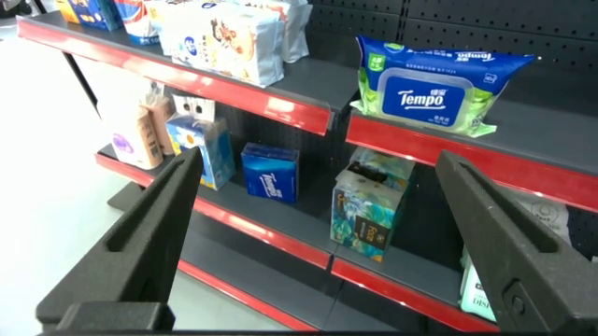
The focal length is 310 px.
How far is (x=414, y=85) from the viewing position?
1.310ft

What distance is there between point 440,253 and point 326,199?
0.325 metres

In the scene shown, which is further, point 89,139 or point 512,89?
point 89,139

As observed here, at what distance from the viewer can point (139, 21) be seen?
667mm

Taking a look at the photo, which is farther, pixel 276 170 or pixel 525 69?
pixel 276 170

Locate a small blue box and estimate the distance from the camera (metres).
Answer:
(271, 173), 0.840 metres

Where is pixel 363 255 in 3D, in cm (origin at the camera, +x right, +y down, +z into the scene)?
(15.7, 20.5, 75.2)

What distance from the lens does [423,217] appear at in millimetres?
834

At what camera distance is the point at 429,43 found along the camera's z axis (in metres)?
0.641

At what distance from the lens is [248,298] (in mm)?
1134

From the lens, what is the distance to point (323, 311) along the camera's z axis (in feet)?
3.508

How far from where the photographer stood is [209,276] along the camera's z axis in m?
1.208

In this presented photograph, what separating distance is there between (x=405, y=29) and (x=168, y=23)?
1.548 feet

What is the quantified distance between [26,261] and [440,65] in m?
1.845

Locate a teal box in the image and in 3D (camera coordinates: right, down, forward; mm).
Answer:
(368, 205), at (143, 70, 629)

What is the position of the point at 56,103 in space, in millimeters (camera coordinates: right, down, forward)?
(-1411, -398, 1797)

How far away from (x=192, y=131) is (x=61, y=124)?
1451mm

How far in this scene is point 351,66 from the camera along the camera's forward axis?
23.13 inches

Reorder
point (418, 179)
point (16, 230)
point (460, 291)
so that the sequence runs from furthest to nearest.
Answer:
1. point (16, 230)
2. point (418, 179)
3. point (460, 291)
